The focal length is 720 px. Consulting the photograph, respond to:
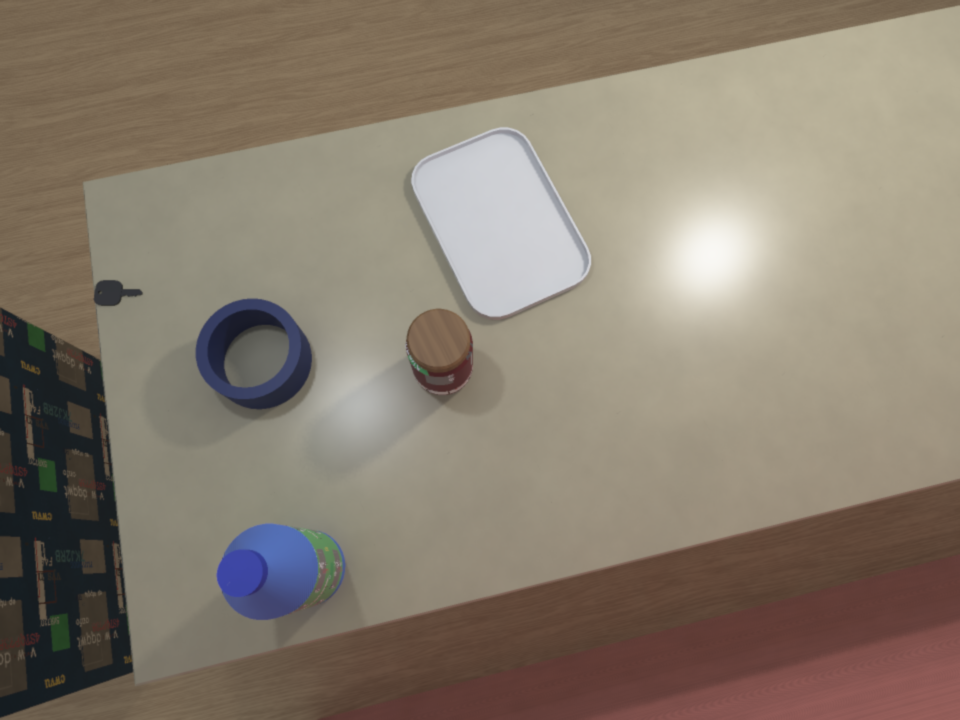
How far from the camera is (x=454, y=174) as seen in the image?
30.45 inches

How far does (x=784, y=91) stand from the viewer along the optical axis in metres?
0.807

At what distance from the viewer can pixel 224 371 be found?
0.715 meters

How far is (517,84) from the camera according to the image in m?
1.589

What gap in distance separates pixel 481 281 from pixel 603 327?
133 mm

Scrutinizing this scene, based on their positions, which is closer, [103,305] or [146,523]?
[146,523]

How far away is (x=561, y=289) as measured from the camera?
0.732m

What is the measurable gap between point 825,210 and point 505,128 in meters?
0.353

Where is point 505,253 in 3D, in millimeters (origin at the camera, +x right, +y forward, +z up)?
(26, 750, 111)

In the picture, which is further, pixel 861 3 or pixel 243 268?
pixel 861 3

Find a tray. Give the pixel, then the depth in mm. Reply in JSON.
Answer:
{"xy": [500, 223], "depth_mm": 759}

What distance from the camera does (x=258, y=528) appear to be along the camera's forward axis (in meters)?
0.535

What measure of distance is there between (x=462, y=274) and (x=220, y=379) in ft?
0.844

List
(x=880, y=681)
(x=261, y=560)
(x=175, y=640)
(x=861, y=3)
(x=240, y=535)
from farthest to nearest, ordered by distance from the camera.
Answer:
(x=861, y=3)
(x=880, y=681)
(x=175, y=640)
(x=240, y=535)
(x=261, y=560)

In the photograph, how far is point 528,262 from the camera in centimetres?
74.8

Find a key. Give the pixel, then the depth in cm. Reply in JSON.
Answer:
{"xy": [112, 292], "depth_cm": 73.5}

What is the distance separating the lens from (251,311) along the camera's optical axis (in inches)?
27.17

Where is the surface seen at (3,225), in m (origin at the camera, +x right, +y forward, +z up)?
(-0.983, 1.490, 0.278)

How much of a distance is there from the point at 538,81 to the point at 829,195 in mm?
959
